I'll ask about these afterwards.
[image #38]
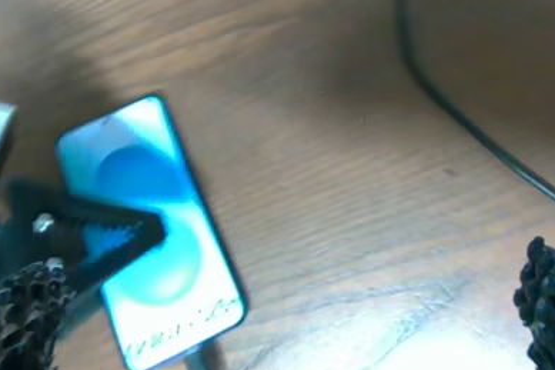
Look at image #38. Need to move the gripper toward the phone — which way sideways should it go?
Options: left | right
left
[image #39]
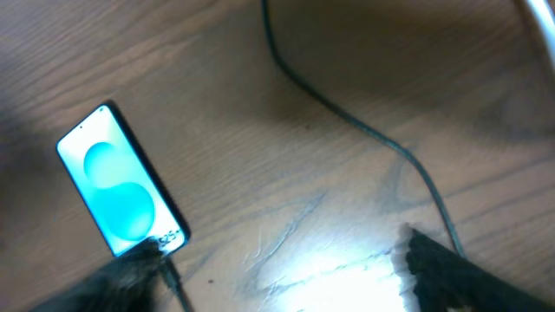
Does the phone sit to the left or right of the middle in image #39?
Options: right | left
left
